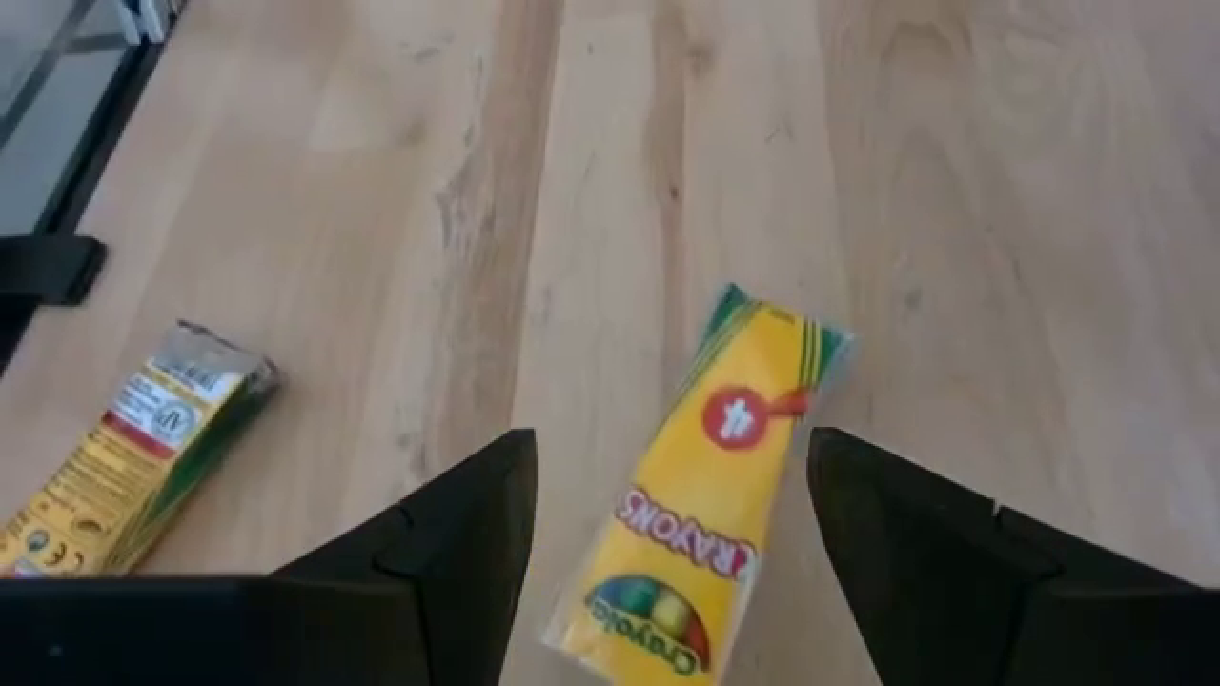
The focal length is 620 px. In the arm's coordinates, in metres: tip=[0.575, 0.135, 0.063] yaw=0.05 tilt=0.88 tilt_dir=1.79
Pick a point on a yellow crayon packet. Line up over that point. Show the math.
Yellow crayon packet: at (645, 620)
Going straight down, the gripper lands at: (682, 477)
Gap right in the picture ≈ -0.009 m
Gap up in the picture ≈ -0.025 m
Picture right, in the arm's axes = (cos(yaw), sin(yaw)) = (cos(0.05), sin(0.05)) = (0.999, 0.050)
Picture up, in the arm's axes = (-sin(yaw), cos(yaw)) = (-0.050, 0.999)
Move = gap right · picture right + gap up · picture up = -0.009 · (0.999, 0.050) + (-0.025) · (-0.050, 0.999) = (-0.008, -0.025) m
Target = tip + move = (0.575, 0.135) + (-0.008, -0.025) = (0.567, 0.110) m
Length of the move = √((-0.008)² + (-0.025)²) = 0.026 m
Lined up already (within 0.02 m)? 0.026 ≥ 0.02, so no
